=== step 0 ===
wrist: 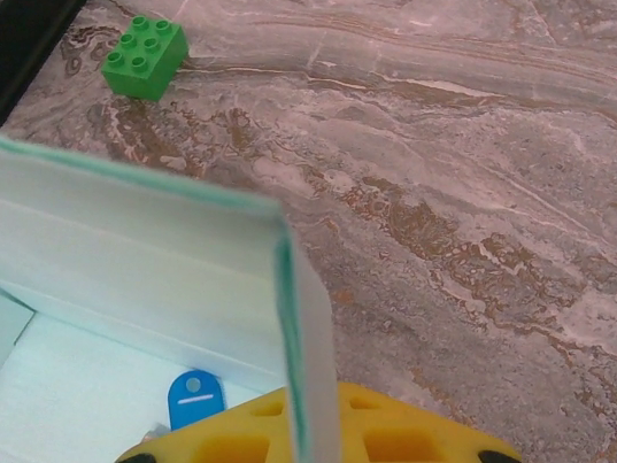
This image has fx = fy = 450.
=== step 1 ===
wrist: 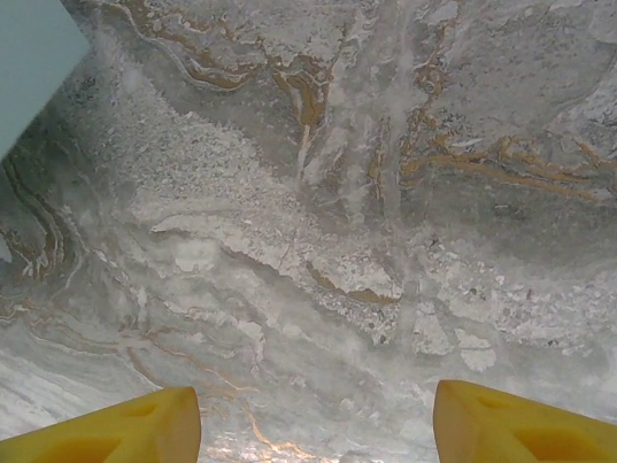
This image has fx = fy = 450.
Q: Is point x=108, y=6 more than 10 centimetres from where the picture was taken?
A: yes
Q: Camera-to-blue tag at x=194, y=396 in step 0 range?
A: 18.8 centimetres
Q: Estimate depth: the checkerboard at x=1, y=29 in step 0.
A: 26.4 centimetres
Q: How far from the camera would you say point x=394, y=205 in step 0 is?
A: 23.4 centimetres
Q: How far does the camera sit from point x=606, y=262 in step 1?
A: 14.7 centimetres
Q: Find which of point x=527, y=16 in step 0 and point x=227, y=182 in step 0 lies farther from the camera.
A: point x=527, y=16 in step 0
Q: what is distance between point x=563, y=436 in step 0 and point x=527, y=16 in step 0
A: 25.8 centimetres
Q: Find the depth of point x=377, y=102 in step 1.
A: 17.6 centimetres
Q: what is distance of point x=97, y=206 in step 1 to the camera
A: 22.8 centimetres
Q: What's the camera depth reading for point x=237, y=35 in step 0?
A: 29.9 centimetres
